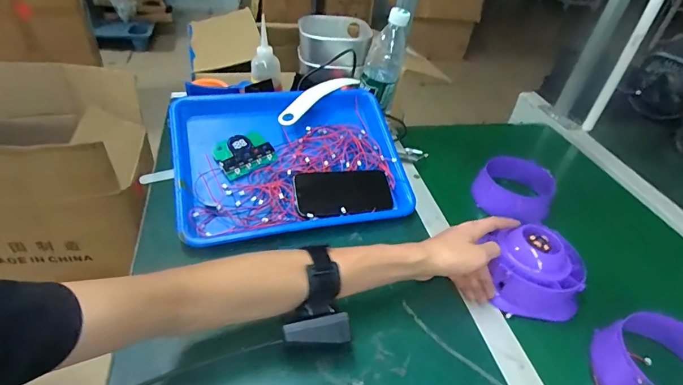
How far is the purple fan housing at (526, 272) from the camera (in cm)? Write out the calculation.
Edges: (489, 270), (586, 270)
Real size ≈ 12.4 cm
Size in pixels = 586 - 489 = 97 px
Focal length ≈ 400 px
Depth = focal length * real size / size in pixels = 400 * 12.4 / 97 = 51.1 cm
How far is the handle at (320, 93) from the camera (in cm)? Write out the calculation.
Edges: (279, 123), (353, 78)
Real size ≈ 14.9 cm
Size in pixels = sqrt((353 - 279)^2 + (123 - 78)^2) = 87 px
Depth = focal length * real size / size in pixels = 400 * 14.9 / 87 = 68.5 cm
